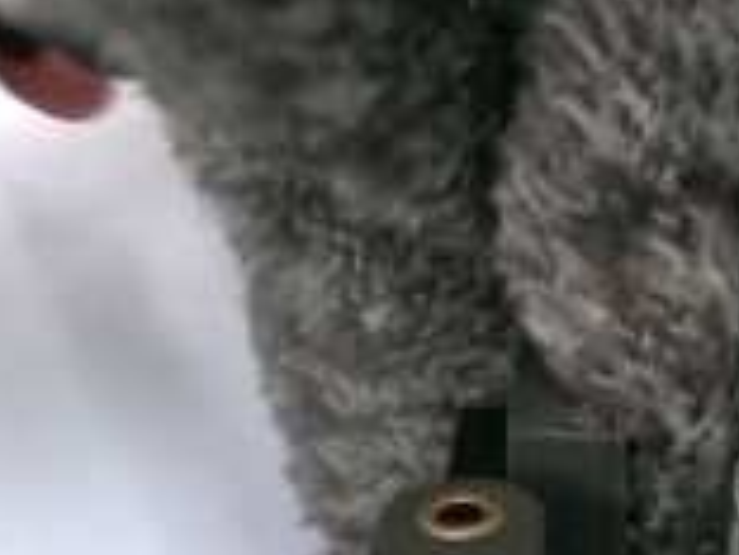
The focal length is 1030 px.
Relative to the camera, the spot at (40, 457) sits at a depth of 0.231 m.
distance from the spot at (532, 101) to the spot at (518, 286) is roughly 0.015 m
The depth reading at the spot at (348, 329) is 0.095 m.
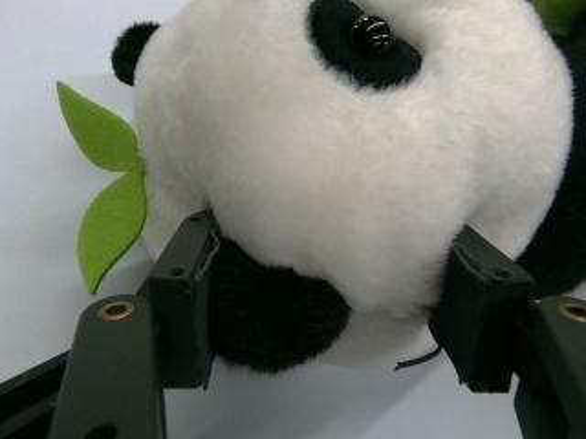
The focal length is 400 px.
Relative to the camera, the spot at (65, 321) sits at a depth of 0.119 m.
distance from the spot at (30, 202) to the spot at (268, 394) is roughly 0.106 m
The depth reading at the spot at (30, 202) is 0.137 m.
